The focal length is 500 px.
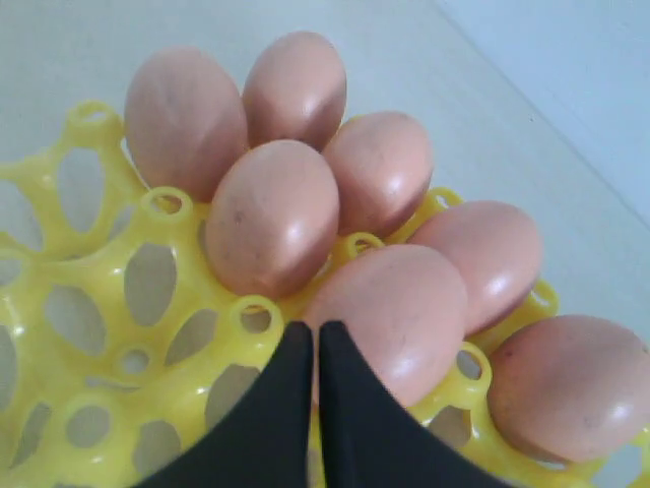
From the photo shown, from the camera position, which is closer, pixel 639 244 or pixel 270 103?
pixel 270 103

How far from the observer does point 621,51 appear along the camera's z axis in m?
0.309

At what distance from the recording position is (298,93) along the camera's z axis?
181 millimetres

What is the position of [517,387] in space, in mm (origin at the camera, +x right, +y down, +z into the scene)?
(59, 50, 153)

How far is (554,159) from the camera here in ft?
1.068

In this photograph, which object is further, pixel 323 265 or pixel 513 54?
pixel 513 54

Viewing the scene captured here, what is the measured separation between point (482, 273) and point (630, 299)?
158mm

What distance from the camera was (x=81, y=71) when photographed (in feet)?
0.800

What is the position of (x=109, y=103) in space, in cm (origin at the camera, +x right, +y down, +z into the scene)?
(-10.0, -5.6, 23.7)

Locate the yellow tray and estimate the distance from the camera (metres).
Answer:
(92, 337), 0.170 metres

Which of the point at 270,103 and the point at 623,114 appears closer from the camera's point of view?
the point at 270,103

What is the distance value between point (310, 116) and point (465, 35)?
263mm

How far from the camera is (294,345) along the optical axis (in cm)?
10.3

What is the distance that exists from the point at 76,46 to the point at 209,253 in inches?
6.52

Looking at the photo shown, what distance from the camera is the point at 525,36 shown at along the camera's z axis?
357 mm

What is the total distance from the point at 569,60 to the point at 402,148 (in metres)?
0.231

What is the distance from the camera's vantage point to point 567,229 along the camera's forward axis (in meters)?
0.285

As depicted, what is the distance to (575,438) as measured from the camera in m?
0.143
